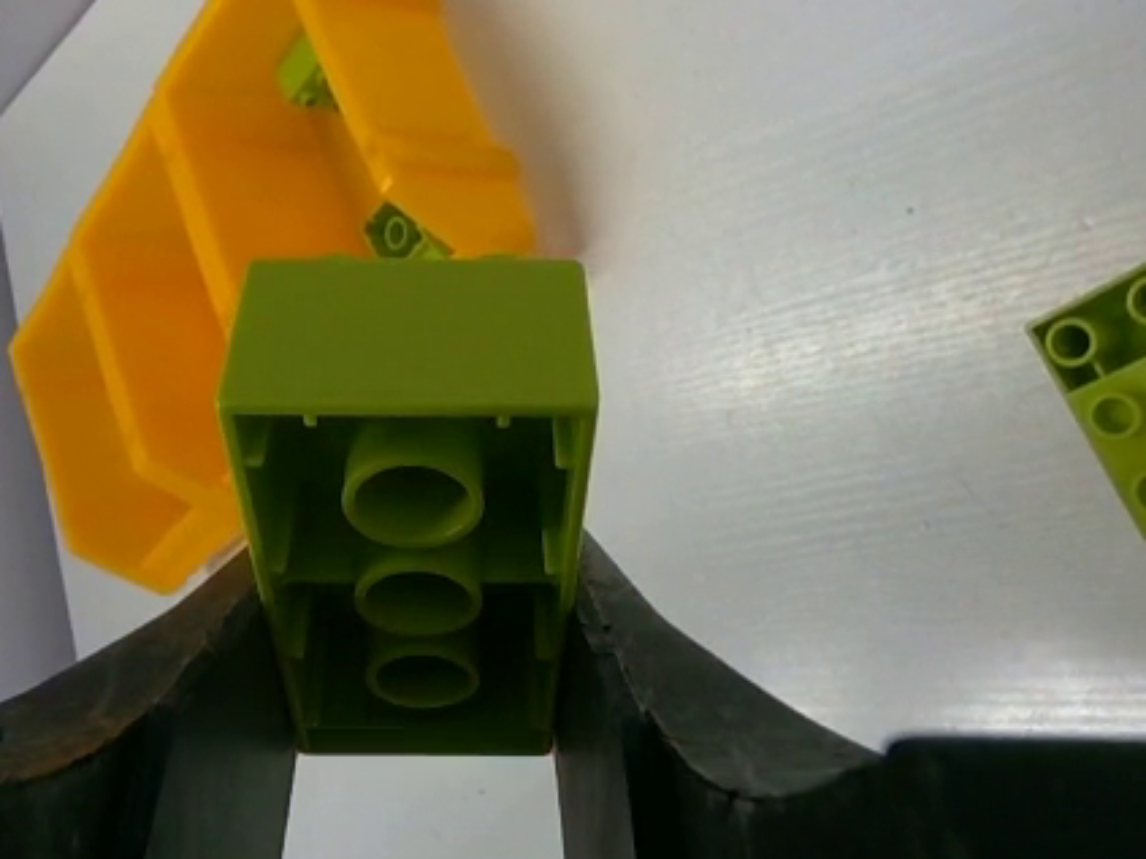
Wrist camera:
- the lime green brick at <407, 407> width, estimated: 3 centimetres.
